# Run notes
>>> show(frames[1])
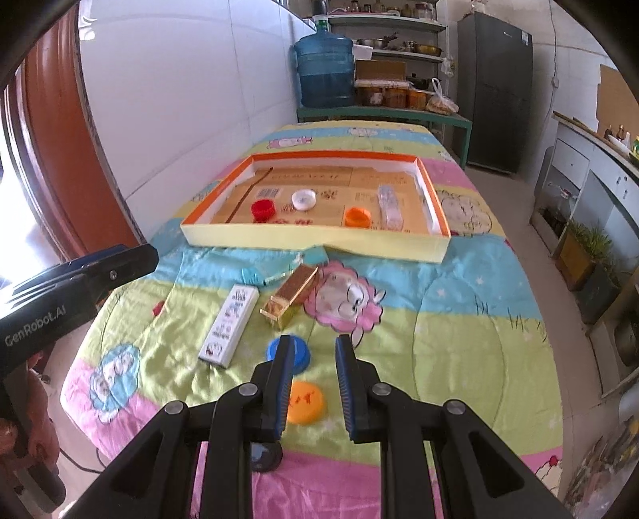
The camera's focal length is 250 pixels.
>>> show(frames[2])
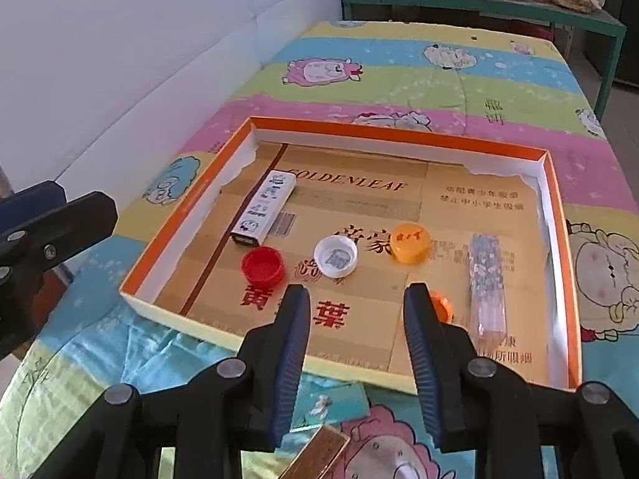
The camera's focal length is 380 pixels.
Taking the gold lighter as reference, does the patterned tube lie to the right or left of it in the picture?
right
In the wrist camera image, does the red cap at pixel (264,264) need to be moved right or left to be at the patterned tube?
right
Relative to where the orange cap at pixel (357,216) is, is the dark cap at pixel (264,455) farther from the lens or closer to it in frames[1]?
closer
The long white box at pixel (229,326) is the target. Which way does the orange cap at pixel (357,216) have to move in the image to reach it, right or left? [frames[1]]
left
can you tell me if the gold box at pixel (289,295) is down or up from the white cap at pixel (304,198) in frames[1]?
down
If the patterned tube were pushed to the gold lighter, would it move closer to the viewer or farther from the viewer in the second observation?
closer
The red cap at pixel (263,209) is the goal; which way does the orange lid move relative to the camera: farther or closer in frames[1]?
farther
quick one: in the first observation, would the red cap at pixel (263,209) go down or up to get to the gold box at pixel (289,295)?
down
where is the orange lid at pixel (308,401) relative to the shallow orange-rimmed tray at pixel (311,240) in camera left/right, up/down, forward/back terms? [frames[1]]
0.0 inches left, 4.6 inches down and 3.9 inches back
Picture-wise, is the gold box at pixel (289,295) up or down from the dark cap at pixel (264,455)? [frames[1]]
up
